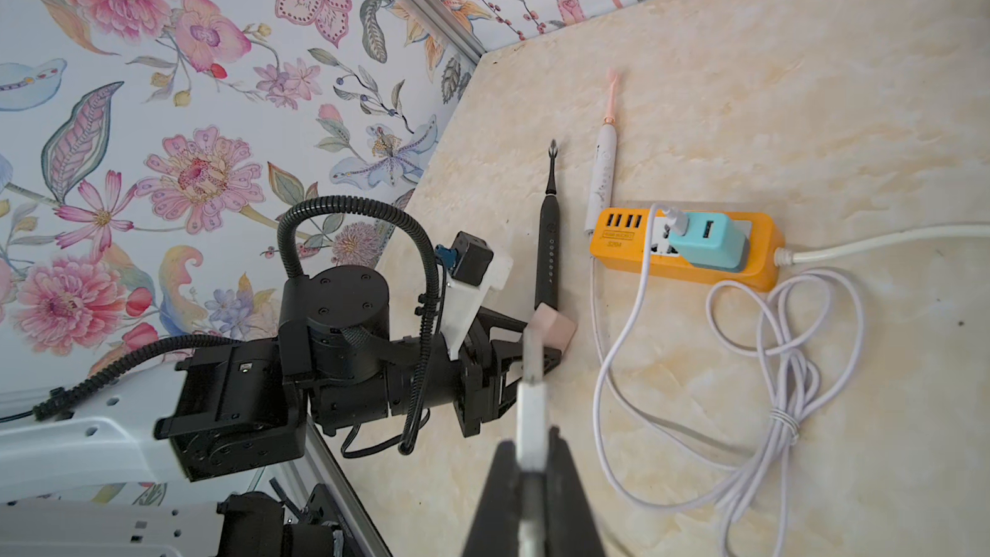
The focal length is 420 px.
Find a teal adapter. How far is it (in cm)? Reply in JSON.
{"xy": [713, 245], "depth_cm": 28.5}
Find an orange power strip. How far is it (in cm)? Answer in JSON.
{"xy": [616, 245], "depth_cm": 39.2}
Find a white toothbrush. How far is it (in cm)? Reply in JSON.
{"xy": [604, 154], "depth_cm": 47.0}
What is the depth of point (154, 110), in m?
0.606
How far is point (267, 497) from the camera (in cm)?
45.2
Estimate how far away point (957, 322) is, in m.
0.246
